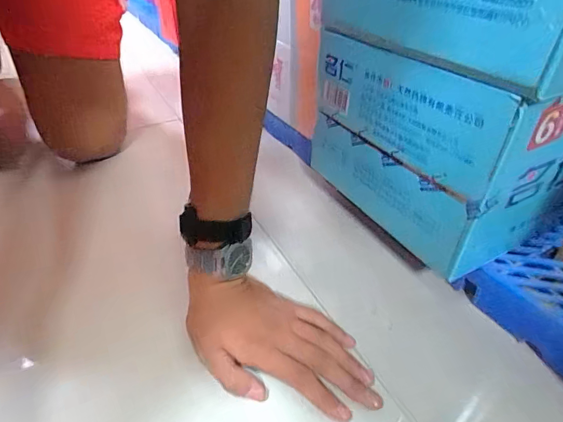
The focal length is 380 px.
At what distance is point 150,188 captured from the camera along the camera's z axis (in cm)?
58.1

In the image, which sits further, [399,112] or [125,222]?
[125,222]

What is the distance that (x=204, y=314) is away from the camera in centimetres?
34.0

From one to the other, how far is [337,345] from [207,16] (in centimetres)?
28.7

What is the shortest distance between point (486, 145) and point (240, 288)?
0.24 m

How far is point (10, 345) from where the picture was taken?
357 mm

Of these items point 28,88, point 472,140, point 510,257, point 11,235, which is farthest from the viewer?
point 28,88

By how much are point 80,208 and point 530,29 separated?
545 mm

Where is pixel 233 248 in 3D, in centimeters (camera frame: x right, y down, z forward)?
(-4.5, 3.5, 34.6)

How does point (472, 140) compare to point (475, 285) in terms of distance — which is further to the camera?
point (475, 285)

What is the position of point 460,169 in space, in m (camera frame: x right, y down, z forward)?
(0.138, -0.032, 0.291)

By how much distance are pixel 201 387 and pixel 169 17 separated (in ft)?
3.06

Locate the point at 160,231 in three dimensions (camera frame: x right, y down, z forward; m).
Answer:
(-0.161, 0.028, 0.498)

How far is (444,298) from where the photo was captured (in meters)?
0.40

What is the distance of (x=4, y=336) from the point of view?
0.37 metres

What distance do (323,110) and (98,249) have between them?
32.1cm

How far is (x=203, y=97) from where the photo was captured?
30.0 cm

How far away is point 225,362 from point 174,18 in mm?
896

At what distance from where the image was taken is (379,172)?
14.81 inches

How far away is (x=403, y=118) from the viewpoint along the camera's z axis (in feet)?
1.08

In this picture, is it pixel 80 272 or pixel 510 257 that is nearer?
pixel 510 257

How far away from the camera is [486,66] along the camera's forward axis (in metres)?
0.24

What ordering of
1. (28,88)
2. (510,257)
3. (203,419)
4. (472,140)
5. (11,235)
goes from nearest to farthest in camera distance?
(472,140)
(203,419)
(510,257)
(11,235)
(28,88)
